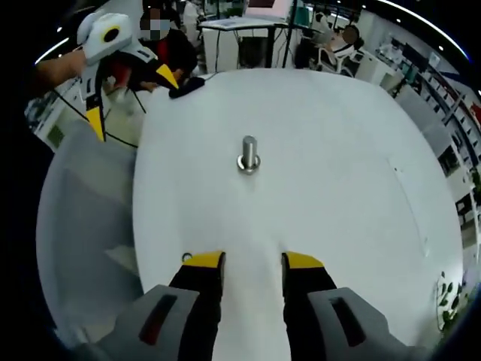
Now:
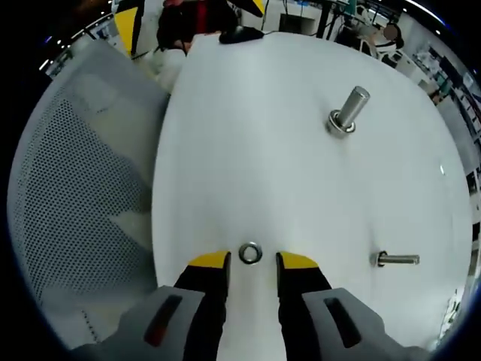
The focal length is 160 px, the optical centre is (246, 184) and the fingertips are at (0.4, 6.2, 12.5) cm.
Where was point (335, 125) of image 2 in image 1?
[241, 166]
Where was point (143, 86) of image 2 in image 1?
[116, 149]
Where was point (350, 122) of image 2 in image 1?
[253, 160]
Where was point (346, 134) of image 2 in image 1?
[254, 169]
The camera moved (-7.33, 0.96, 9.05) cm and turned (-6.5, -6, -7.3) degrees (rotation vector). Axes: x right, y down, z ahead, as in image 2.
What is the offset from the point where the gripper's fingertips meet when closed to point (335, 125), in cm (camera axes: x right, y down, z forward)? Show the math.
Same point in image 1: (241, 166)
Lens distortion: too large to triangulate
Depth by eye ≈ 14.7 cm
Right of the camera ≈ 9.8 cm
Down from the camera ≈ -6.5 cm
From the fingertips = (right, down, depth) - fingertips = (9.8, -6.5, 14.7) - (0.4, 6.2, 12.5) = (9.4, -12.7, 2.2) cm
Would the fingertips close on that exact spot? no
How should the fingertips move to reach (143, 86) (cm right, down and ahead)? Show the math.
Same point in image 1: (116, 149)
Lens distortion: too large to triangulate
Depth by eye ≈ 15.6 cm
Right of the camera ≈ -14.1 cm
Down from the camera ≈ -13.5 cm
From the fingertips = (right, down, depth) - fingertips = (-14.1, -13.5, 15.6) - (0.4, 6.2, 12.5) = (-14.5, -19.7, 3.1) cm
Would the fingertips close on that exact spot? no
